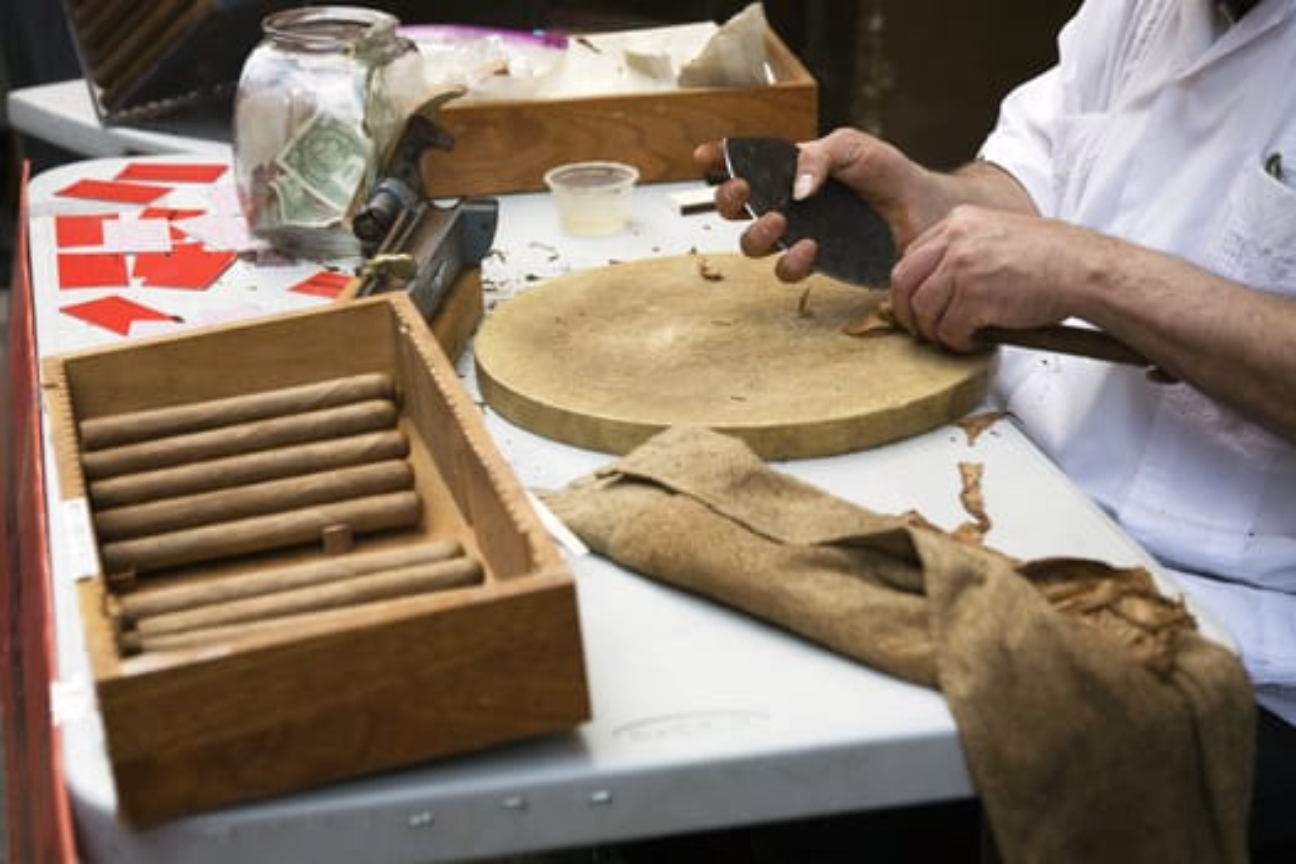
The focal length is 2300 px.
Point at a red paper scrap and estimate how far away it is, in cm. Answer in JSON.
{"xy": [114, 191], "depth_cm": 180.7}
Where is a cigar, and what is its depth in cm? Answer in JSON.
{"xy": [285, 625], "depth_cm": 112.9}
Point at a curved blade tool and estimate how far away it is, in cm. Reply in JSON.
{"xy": [815, 213], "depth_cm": 153.6}
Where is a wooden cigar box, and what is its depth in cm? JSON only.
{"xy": [312, 650], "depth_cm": 109.8}
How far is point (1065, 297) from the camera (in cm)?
138.0
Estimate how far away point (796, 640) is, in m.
1.205
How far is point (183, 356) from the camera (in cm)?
134.0
